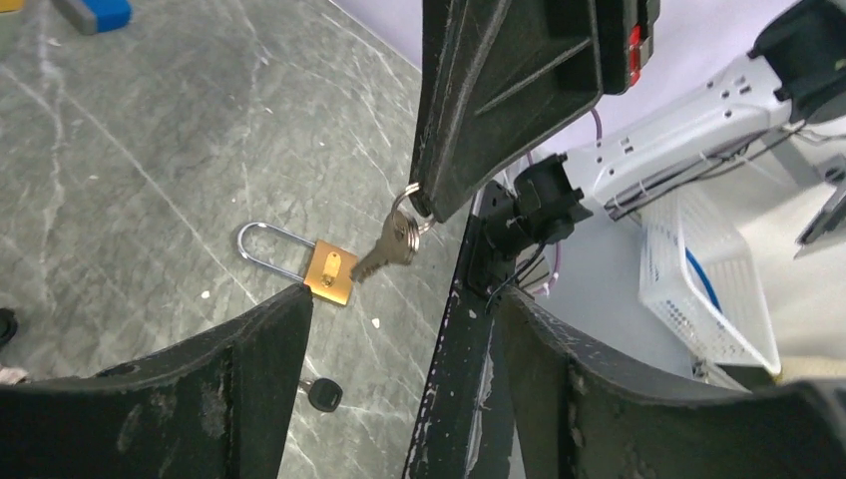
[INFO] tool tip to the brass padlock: 27.7 cm
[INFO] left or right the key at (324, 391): Left
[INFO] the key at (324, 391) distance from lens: 37.3 cm
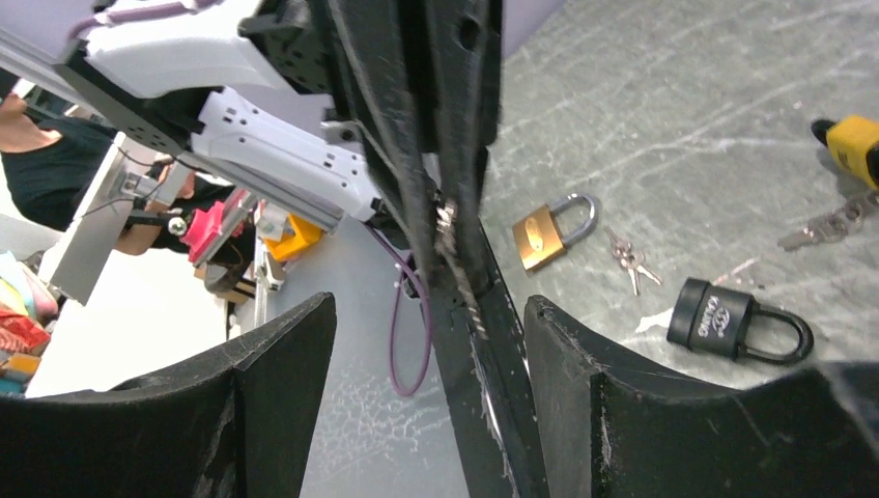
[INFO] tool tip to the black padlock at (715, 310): 28.8 cm
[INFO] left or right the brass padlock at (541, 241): Right
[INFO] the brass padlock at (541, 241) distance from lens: 50.6 cm
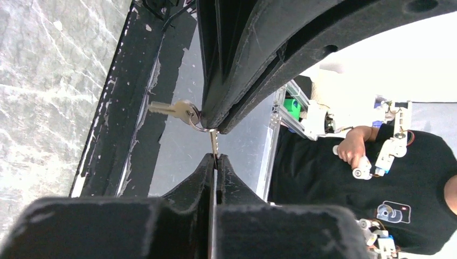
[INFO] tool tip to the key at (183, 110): 3.9 cm
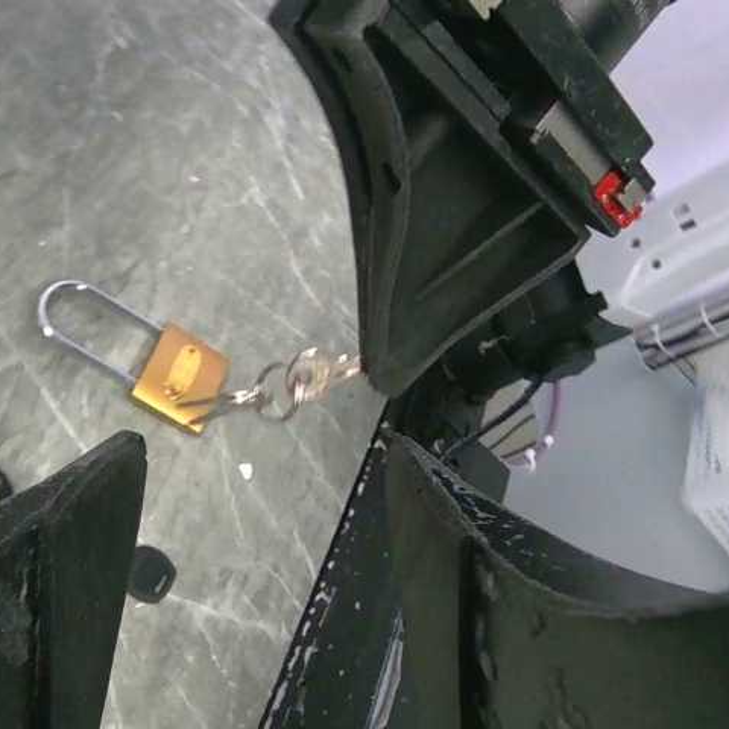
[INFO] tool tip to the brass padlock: 24.7 cm
